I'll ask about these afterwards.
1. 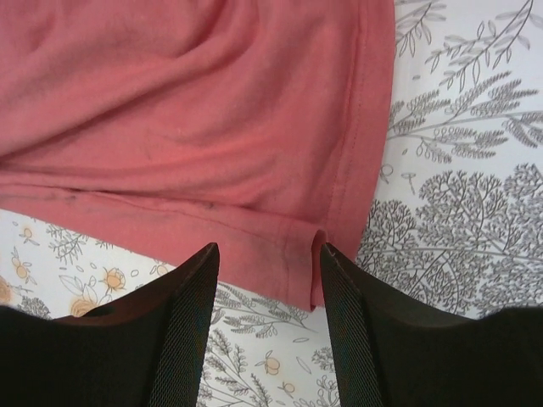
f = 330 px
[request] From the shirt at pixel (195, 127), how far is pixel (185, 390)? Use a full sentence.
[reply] Between the shirt at pixel (195, 127) and pixel (185, 390), the distance is 14.0 cm.
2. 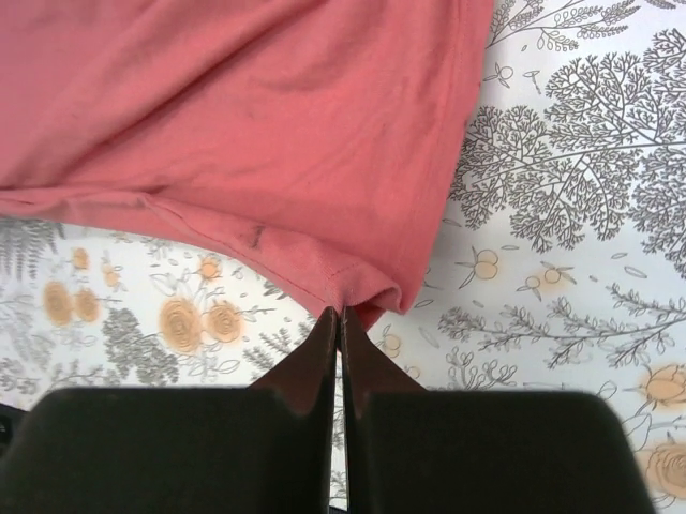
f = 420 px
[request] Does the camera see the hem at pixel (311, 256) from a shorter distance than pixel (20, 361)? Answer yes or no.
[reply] yes
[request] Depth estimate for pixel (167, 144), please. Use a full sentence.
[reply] The range from the camera to pixel (167, 144) is 28.0 cm.
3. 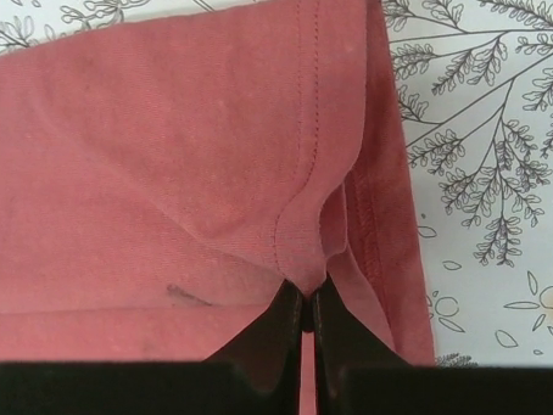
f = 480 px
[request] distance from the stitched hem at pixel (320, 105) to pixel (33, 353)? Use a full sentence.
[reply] The vector from the stitched hem at pixel (320, 105) to pixel (33, 353) has a length of 15.0 cm.
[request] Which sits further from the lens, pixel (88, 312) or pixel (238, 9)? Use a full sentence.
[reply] Between pixel (238, 9) and pixel (88, 312), the object deeper in the scene is pixel (88, 312).
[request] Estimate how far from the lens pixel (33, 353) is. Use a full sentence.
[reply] The estimated depth of pixel (33, 353) from the camera is 19.4 cm.
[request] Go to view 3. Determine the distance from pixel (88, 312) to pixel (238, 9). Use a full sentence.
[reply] Pixel (88, 312) and pixel (238, 9) sit about 12.6 cm from each other.
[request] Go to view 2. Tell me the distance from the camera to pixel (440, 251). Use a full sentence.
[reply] From the look of it, pixel (440, 251) is 21.7 cm from the camera.
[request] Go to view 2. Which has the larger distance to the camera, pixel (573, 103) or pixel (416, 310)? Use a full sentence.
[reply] Of pixel (573, 103) and pixel (416, 310), the one with the larger depth is pixel (416, 310).
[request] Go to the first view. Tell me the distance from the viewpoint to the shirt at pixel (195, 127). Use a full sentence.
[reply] The shirt at pixel (195, 127) is at a depth of 19.2 cm.
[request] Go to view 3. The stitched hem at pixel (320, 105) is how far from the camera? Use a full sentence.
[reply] The picture puts the stitched hem at pixel (320, 105) at a depth of 14.2 cm.
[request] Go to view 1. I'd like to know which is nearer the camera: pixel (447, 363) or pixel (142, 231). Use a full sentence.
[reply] Of pixel (142, 231) and pixel (447, 363), the one nearer the lens is pixel (447, 363).
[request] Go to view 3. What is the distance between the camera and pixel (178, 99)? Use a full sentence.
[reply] The camera is separated from pixel (178, 99) by 15.7 cm.
